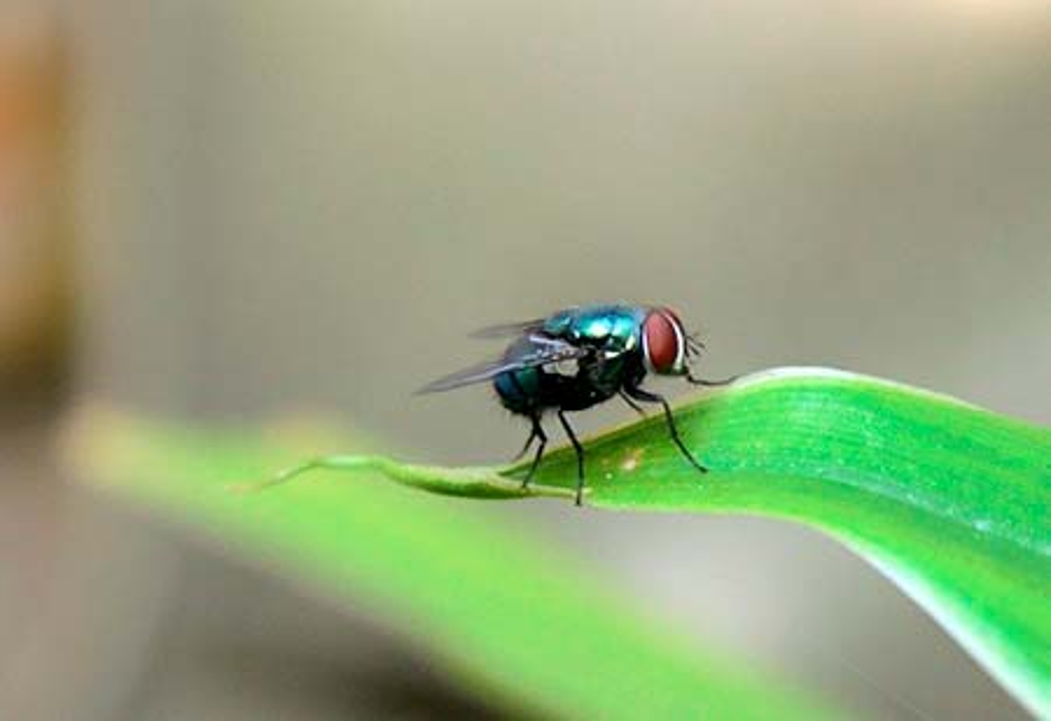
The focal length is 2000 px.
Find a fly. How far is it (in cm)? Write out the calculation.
Location: (585, 369)
Opposite edges: (421, 390), (701, 348)
Size in the image = sqrt((701 - 421)^2 + (390 - 348)^2) = 283 px
Physical size ≈ 1.0 cm
Distance = focal length * physical size / size in the image = 2000 * 1.0 / 283 = 7.1 cm
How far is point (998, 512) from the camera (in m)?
0.051
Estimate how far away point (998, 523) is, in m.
0.050
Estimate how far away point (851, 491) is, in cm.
5.2
